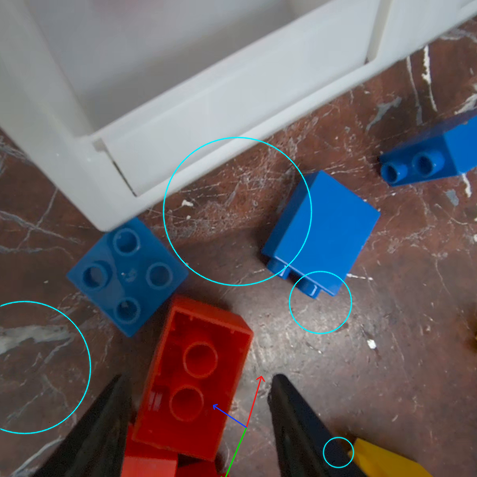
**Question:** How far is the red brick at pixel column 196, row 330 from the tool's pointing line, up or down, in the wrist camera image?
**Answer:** up: 0.011 m

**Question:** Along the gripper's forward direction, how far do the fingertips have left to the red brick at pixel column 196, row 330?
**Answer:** 0.017 m

